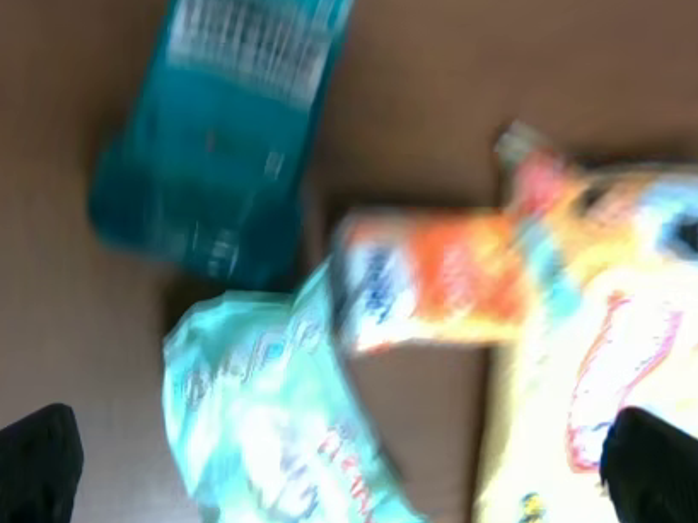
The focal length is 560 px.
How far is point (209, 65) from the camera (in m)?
0.197
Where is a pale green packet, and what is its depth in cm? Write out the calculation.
Location: (290, 482)
Edges: (182, 473), (358, 403)
Size in pixels = sqrt((358 - 182)^2 + (473 - 403)^2) = 189 px
True size: about 6.8 cm
Depth = focal length * true size / size in pixels = 560 * 6.8 / 189 = 20.1 cm
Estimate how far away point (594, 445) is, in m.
0.235
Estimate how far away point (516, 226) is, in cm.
23.7
